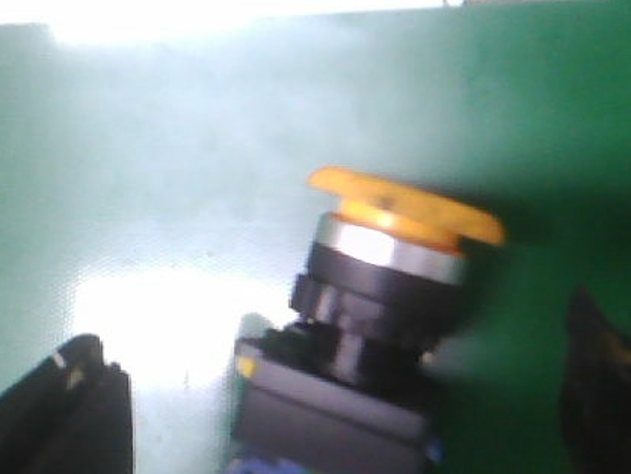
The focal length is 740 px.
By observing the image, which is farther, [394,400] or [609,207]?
[609,207]

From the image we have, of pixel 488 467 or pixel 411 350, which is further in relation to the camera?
pixel 488 467

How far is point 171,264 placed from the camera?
0.169 meters

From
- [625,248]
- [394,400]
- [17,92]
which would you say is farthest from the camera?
[17,92]

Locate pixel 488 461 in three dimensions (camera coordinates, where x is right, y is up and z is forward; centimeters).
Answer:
(3.5, -4.5, 15.5)

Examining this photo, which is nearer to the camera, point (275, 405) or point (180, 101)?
point (275, 405)

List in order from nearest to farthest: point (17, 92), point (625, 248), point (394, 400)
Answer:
point (394, 400)
point (625, 248)
point (17, 92)

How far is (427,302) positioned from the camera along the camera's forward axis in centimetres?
13.0

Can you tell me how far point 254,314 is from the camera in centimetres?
16.5

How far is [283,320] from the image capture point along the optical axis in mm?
163

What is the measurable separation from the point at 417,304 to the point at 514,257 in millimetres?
38

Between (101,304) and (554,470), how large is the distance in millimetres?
102

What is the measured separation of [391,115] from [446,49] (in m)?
0.019

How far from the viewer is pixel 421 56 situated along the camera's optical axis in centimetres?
16.4

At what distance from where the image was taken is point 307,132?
0.166 metres

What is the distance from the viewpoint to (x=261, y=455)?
0.134m

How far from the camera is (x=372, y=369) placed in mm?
128

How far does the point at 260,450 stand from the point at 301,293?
0.028m

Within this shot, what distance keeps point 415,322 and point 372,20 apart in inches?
2.92

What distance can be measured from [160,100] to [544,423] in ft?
0.359

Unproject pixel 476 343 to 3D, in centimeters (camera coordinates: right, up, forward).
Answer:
(3.4, -2.2, 15.7)

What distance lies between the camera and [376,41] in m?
0.166

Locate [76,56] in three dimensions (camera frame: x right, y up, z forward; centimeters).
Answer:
(-5.7, 4.3, 17.7)
